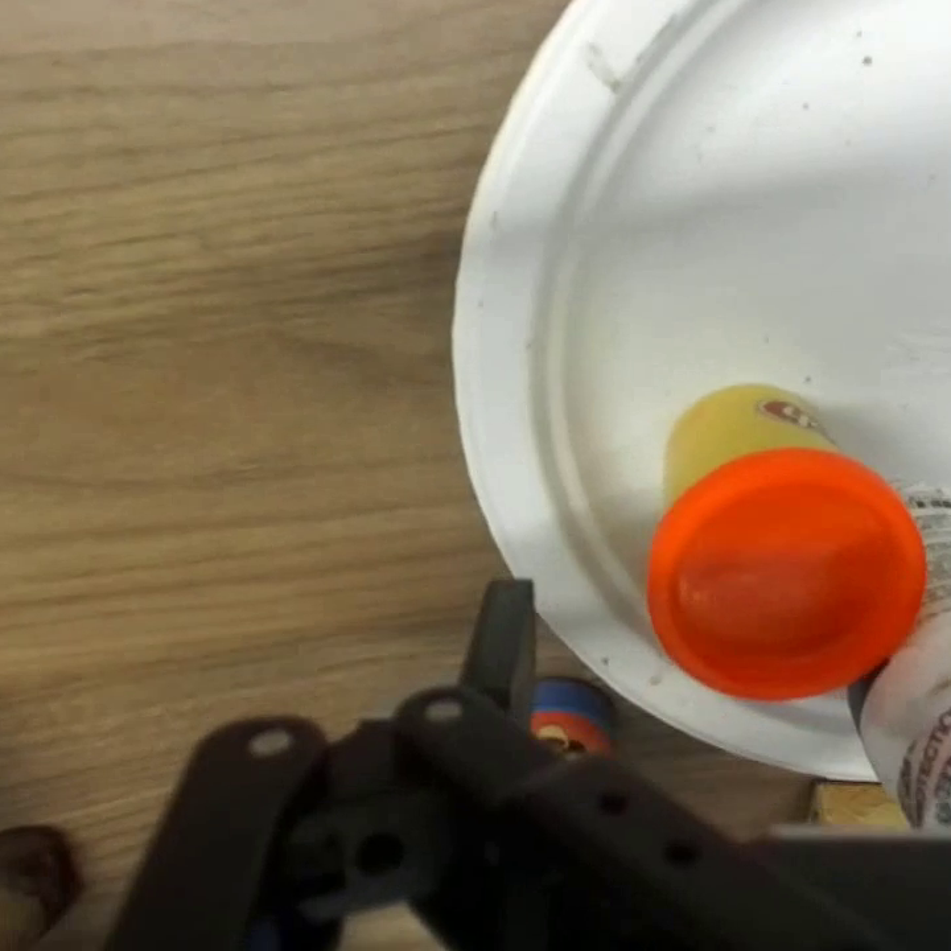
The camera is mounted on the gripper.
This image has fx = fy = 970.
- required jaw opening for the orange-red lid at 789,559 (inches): 1.9
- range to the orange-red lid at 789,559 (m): 0.172
